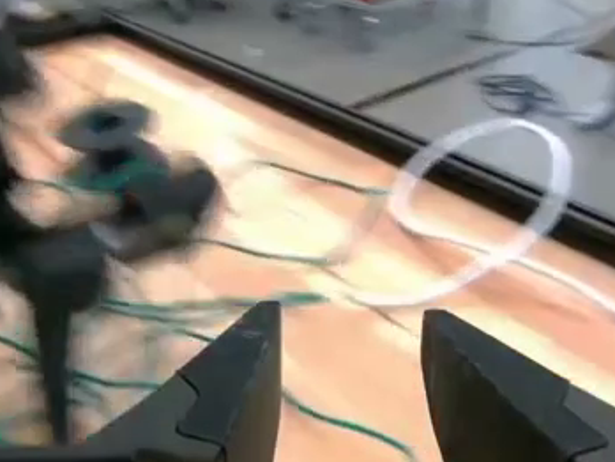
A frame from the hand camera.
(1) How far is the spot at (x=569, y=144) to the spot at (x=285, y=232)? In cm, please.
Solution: around 208.5cm
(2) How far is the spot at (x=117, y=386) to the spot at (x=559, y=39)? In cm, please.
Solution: around 344.8cm
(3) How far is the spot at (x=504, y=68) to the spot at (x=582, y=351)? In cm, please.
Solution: around 280.5cm
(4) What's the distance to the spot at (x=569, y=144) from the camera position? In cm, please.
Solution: around 215.1cm
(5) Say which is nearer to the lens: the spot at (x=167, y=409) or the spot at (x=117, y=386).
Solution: the spot at (x=167, y=409)
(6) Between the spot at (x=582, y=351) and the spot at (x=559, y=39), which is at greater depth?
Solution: the spot at (x=559, y=39)
